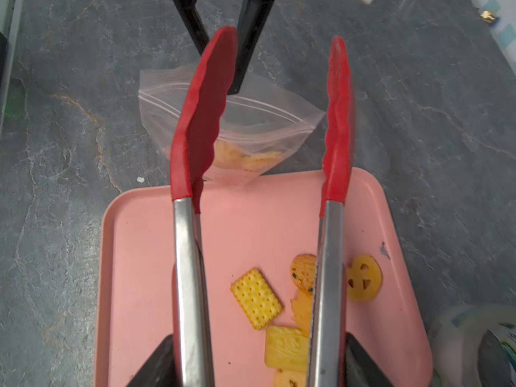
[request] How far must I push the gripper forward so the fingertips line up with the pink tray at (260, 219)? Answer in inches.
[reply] 8.0 inches
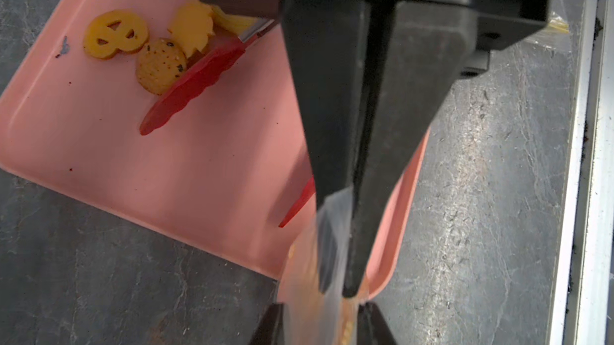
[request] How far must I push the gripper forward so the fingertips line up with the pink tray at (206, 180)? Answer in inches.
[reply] 5.6 inches
